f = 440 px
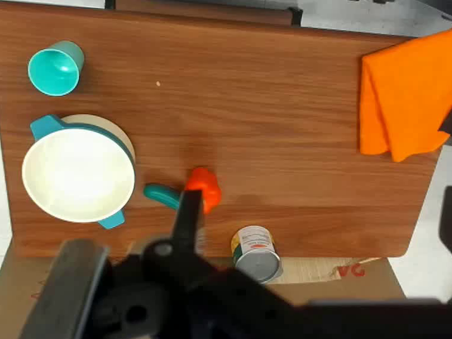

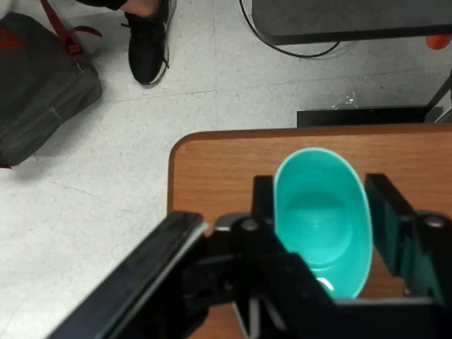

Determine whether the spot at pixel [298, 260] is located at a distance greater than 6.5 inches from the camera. nope
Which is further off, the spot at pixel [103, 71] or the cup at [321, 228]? the spot at pixel [103, 71]
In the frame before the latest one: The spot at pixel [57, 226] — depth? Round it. ~24 inches
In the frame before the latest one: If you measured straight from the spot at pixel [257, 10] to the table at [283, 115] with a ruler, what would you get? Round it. ~26 inches
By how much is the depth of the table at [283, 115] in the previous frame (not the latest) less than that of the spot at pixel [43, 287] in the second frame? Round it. 18 inches
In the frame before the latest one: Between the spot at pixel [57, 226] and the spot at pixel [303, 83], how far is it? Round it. ~15 inches
